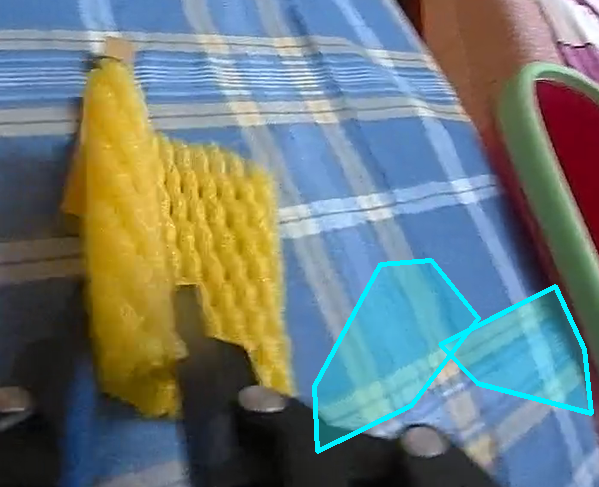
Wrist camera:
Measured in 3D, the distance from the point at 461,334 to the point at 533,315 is 5.8 cm.
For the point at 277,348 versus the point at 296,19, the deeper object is the point at 296,19.
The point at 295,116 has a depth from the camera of 20.8 cm.
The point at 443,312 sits 19.9 cm from the camera.
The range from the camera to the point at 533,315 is 23.2 cm.
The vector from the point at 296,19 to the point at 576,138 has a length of 28.3 cm.
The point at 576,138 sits 39.5 cm from the camera.
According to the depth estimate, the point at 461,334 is 19.9 cm from the camera.
